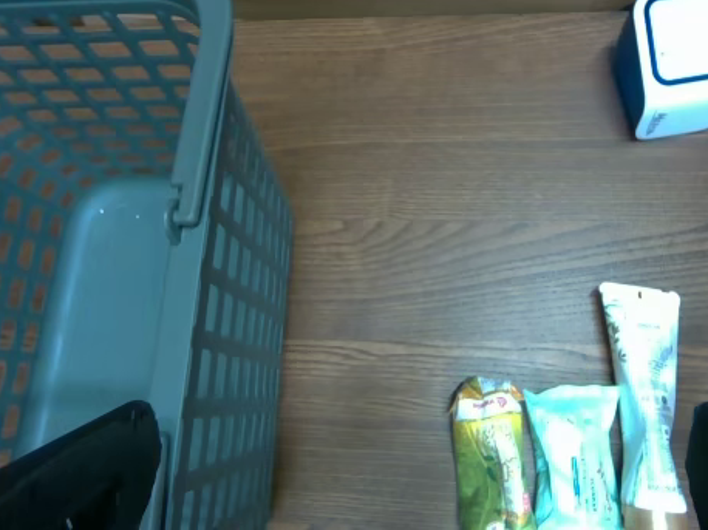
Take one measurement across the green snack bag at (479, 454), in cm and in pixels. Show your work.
Actual size: about 5.6 cm
Edge pixels: (455, 457), (522, 451)
Size in the image = sqrt((522 - 455)^2 + (457 - 451)^2) = 67 px
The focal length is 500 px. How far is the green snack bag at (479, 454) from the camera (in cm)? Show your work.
Distance from the camera = focal length * actual size / size in the image = 500 * 5.6 / 67 = 41.8 cm
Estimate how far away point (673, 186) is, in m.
0.506
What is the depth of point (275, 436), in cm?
45.7
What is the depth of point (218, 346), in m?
0.288
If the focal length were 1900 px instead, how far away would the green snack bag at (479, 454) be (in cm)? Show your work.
Distance from the camera = focal length * actual size / size in the image = 1900 * 5.6 / 67 = 158.8 cm
